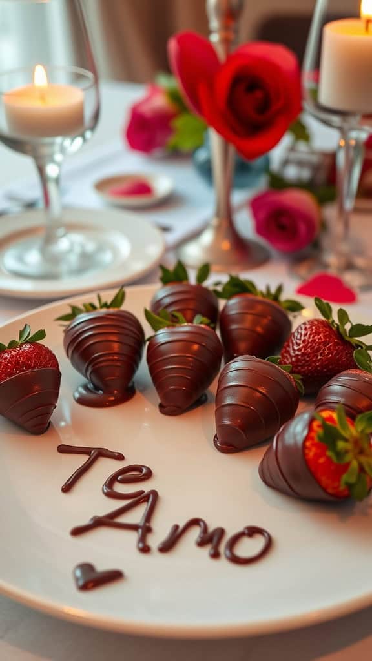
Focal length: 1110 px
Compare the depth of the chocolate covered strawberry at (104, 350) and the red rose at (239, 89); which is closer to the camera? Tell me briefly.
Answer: It's the chocolate covered strawberry.
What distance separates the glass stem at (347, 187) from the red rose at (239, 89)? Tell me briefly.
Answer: My estimate is 3.8 inches.
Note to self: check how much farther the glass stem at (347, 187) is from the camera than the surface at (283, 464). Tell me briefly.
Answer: 8.4 inches, approximately.
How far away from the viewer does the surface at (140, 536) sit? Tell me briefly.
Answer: Depth: 20.2 inches.
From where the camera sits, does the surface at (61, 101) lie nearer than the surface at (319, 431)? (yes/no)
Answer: no
